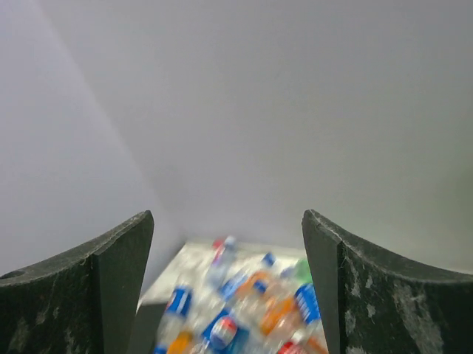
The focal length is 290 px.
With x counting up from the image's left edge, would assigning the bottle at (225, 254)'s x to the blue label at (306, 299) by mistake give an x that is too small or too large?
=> too small
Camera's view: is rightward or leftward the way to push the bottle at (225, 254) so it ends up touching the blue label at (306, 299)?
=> rightward
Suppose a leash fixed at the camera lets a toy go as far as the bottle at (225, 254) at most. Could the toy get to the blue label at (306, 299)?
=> yes
